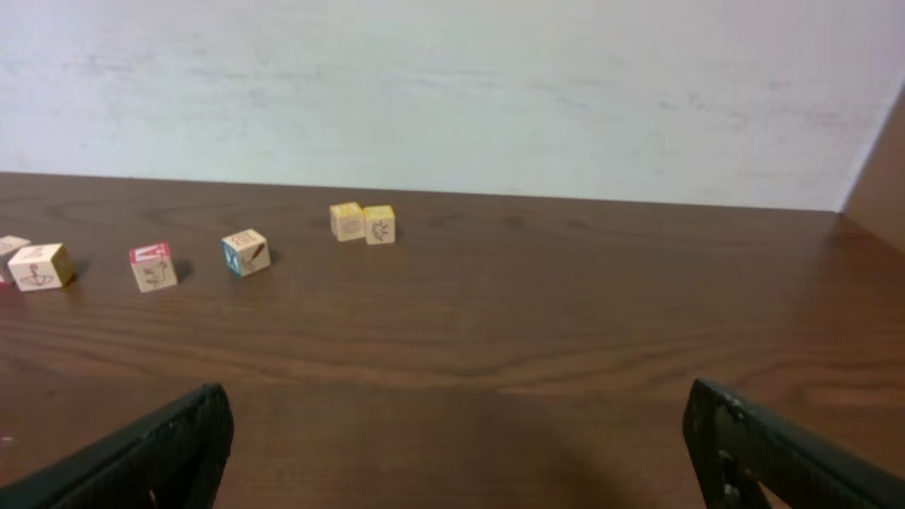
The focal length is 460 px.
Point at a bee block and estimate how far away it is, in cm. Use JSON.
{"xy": [149, 259], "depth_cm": 38.5}
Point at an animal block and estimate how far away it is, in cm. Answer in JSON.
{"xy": [246, 252], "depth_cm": 41.1}
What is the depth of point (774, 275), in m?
0.465
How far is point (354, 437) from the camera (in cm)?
28.0
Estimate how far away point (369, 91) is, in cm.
54.3
